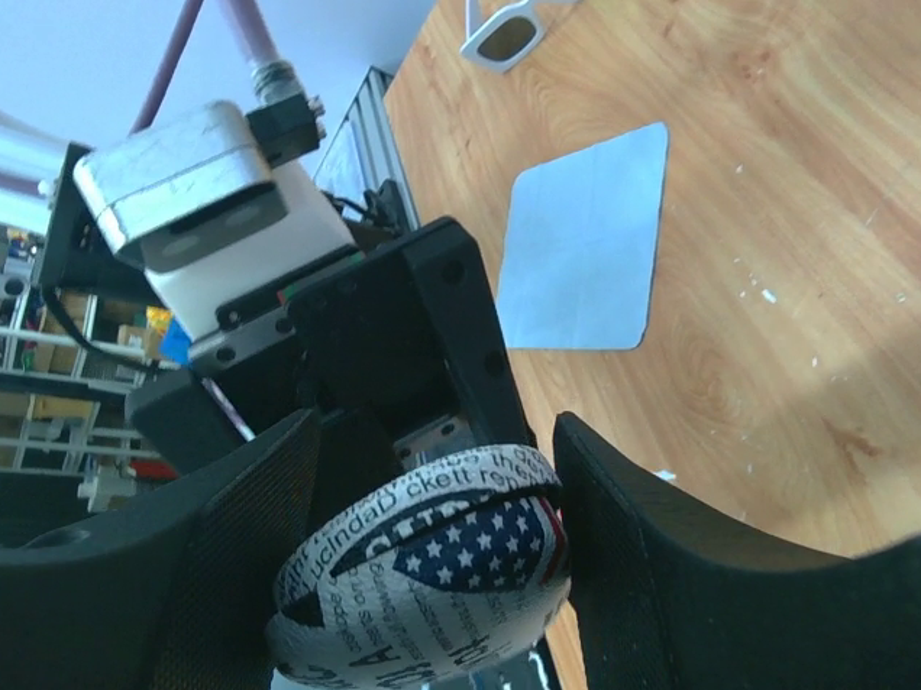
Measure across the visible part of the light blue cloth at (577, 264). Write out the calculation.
Real size ≈ 13.4 cm
Endpoints: (567, 349), (592, 146)
Apparent size = sqrt((592 - 567)^2 + (349 - 146)^2) = 205 px
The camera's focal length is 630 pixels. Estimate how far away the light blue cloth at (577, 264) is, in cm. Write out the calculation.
Distance from the camera = focal length * real size / apparent size = 630 * 13.4 / 205 = 41.2 cm
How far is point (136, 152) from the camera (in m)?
0.148
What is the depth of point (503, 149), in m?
0.494
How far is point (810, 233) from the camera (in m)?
0.275
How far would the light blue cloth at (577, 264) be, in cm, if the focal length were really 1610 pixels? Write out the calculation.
Distance from the camera = focal length * real size / apparent size = 1610 * 13.4 / 205 = 105.2 cm
